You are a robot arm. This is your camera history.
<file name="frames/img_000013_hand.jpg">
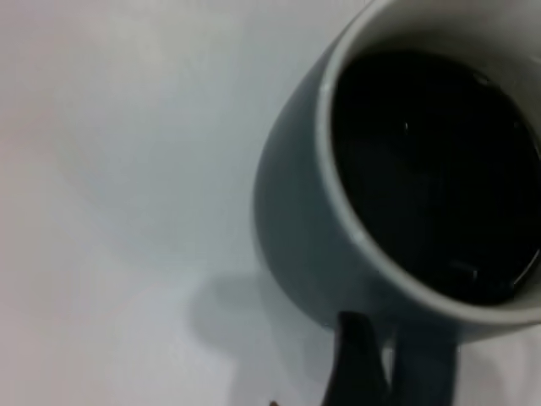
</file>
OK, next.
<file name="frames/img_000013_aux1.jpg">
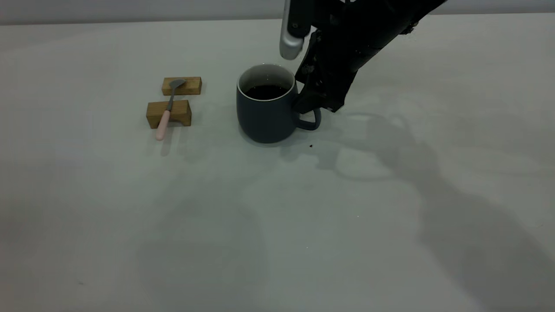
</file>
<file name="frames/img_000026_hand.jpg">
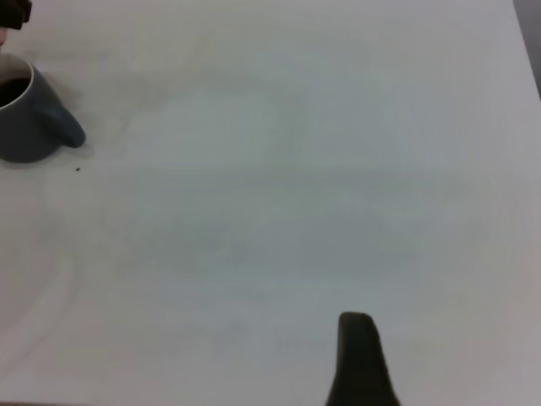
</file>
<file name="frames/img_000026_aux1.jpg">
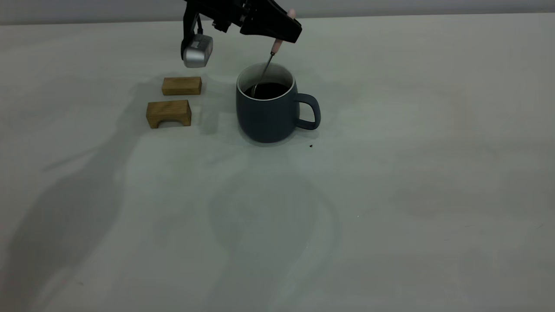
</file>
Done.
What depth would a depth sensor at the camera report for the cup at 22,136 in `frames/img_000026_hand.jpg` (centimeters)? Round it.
54 cm

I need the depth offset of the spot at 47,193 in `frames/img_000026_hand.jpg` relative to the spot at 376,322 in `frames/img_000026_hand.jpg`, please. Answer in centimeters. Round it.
7 cm

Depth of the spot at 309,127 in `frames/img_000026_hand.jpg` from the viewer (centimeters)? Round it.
59 cm

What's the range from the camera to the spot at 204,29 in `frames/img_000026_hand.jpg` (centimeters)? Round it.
67 cm

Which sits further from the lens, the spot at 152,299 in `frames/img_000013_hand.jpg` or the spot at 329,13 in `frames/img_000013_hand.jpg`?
The spot at 329,13 in `frames/img_000013_hand.jpg`

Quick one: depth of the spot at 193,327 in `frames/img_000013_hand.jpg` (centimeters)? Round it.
20 cm

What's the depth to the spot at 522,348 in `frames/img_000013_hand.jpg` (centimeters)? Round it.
21 cm

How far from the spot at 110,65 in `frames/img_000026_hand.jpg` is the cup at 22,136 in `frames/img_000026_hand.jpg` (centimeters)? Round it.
15 cm

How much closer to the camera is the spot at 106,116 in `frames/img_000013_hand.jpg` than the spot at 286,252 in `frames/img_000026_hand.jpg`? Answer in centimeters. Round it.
29 cm

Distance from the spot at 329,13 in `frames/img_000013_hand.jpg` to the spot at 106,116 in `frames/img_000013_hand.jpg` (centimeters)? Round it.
12 cm

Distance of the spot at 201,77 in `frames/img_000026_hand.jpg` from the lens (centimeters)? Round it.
63 cm

